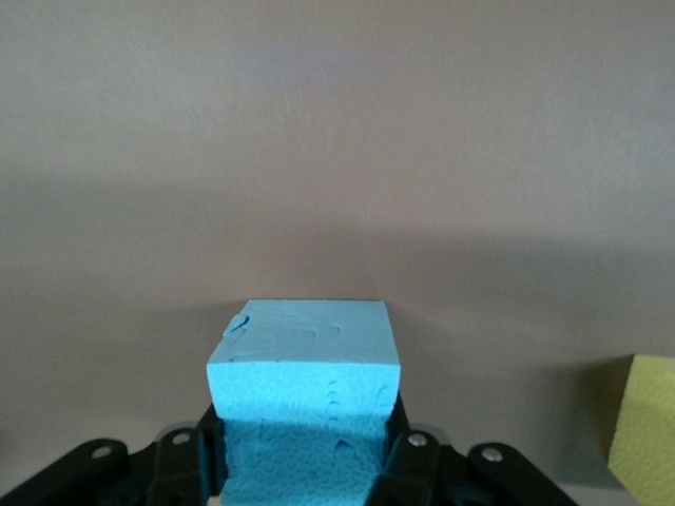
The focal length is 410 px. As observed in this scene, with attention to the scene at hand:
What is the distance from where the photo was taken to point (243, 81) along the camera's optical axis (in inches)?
6.49

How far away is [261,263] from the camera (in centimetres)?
18.0

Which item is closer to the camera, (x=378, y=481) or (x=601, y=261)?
(x=378, y=481)

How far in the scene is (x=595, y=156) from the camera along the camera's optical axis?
171 millimetres

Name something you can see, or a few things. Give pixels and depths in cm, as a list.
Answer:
- light-blue block (307, 364): 12.6 cm

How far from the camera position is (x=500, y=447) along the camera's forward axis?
0.351ft

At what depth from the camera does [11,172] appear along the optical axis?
17.2 cm

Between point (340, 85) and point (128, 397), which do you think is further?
point (128, 397)

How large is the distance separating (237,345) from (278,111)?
3.73 inches

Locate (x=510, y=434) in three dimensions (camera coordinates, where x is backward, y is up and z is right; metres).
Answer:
(-0.197, -0.088, 0.083)

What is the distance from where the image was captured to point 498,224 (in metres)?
0.176

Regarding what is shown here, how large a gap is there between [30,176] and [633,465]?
29.1cm

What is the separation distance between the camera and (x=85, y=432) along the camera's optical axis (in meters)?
0.197

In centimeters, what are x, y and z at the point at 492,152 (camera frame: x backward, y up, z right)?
(-17.0, 4.3, 6.4)

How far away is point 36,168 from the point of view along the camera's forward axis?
6.76 inches

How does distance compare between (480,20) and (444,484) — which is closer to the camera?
(444,484)

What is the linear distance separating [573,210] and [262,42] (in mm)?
148

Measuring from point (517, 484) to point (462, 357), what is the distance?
9.5cm
